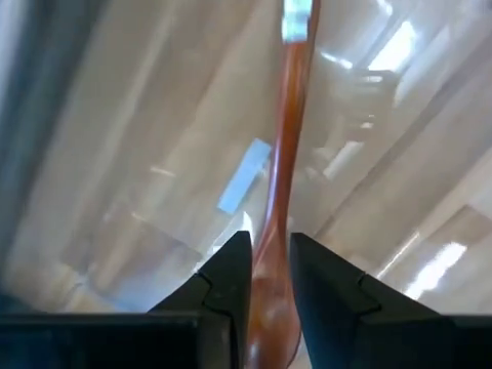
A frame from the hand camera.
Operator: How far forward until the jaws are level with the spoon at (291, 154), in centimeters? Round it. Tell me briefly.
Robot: The approach depth from the fingertips to the spoon at (291, 154) is about 7cm.
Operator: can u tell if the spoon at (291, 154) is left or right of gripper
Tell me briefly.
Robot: The lateral correction needed for the spoon at (291, 154) is to the right.
